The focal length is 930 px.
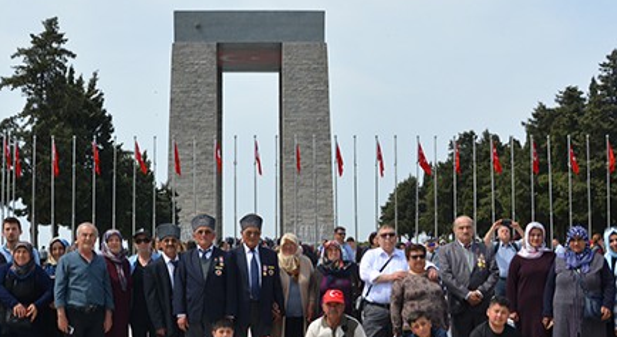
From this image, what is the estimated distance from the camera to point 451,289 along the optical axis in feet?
27.1

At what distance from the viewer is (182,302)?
786 centimetres

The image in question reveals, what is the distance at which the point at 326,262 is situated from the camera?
840 cm

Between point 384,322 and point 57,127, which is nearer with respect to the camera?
point 384,322

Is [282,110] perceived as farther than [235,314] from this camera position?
Yes

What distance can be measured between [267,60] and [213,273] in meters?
41.0

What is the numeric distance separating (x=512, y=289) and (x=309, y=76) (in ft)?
123

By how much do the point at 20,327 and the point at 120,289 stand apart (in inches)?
36.2

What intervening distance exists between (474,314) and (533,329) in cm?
51

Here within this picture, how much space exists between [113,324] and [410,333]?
256cm

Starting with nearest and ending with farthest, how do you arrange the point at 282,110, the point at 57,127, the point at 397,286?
the point at 397,286
the point at 57,127
the point at 282,110

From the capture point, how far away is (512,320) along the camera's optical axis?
7917mm

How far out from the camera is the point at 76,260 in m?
7.68

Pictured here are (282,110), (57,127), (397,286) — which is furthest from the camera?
(282,110)

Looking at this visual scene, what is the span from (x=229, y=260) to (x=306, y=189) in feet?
116

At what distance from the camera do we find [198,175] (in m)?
43.4

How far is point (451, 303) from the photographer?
8.36m

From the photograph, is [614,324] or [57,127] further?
[57,127]

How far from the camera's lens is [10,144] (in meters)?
37.8

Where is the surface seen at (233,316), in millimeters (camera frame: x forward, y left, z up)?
(7819, 628, -1246)

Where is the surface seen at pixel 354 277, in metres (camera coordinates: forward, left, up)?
(8.54, -0.42, -1.00)

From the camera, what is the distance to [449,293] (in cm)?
832

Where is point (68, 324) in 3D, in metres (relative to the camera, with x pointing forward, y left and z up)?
(7.67, 2.00, -1.31)
